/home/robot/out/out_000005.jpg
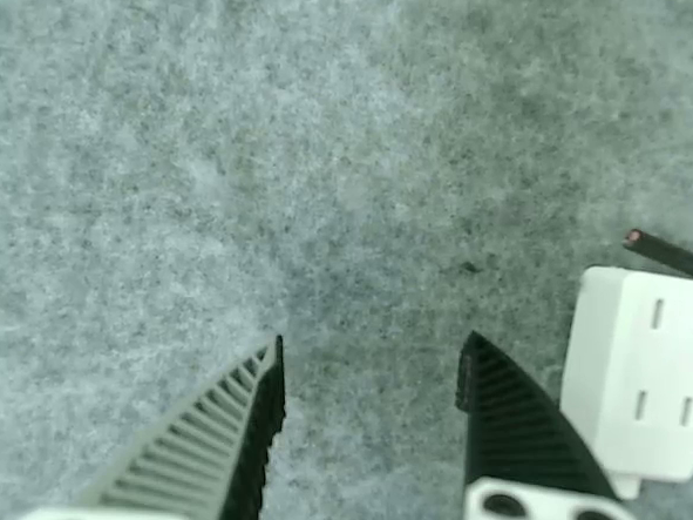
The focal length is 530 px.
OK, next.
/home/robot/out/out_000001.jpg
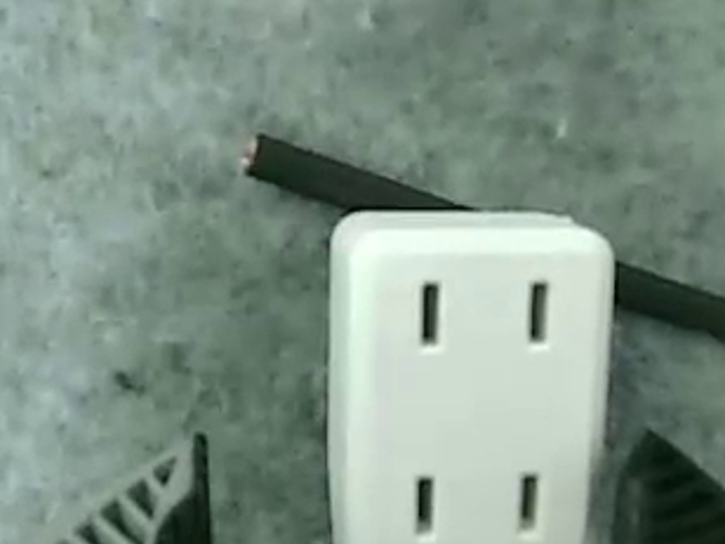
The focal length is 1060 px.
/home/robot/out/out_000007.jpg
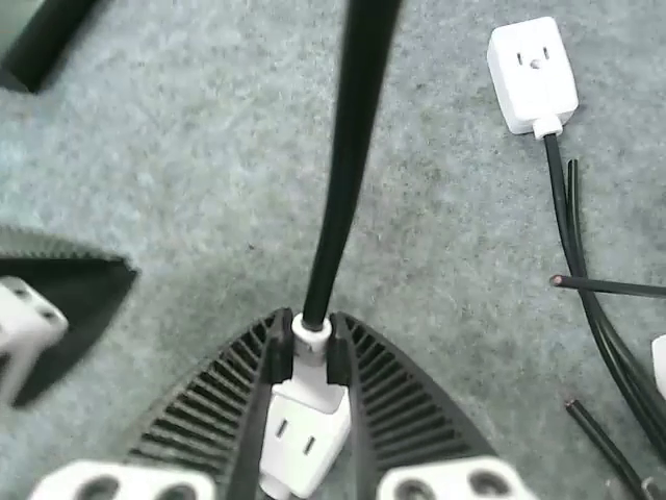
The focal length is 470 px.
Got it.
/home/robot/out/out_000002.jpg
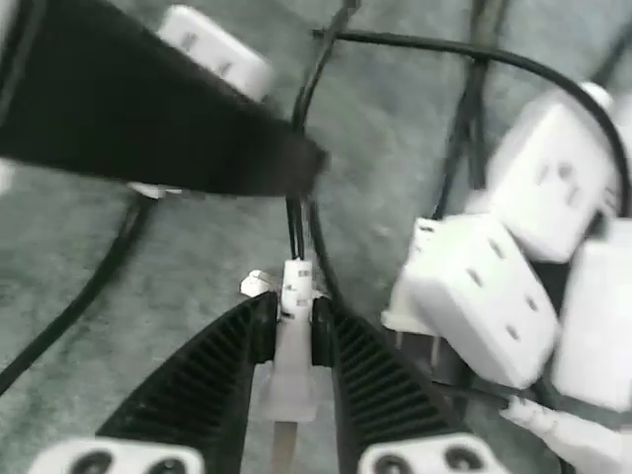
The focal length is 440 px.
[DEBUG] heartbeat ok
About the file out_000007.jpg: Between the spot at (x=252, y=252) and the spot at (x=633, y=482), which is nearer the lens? The spot at (x=633, y=482)
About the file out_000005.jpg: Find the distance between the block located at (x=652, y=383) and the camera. 124 mm
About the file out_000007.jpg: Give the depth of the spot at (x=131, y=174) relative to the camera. 248 mm
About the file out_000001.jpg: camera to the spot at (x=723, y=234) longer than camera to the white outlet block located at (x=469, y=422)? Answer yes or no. Yes
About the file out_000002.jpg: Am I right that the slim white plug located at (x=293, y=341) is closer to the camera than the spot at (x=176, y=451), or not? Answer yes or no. No
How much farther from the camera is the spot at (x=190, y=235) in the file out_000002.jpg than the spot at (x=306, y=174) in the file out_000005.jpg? 25 mm
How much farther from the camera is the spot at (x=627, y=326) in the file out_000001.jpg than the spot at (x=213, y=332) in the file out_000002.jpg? 37 mm
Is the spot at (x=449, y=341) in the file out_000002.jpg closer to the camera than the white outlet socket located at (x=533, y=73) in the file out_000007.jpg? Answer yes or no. Yes
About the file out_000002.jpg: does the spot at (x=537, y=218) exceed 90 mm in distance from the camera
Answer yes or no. Yes
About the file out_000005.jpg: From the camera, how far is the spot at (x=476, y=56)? 132 mm
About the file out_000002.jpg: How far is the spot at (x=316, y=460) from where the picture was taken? 164 mm
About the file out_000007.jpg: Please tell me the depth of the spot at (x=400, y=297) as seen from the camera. 205 mm
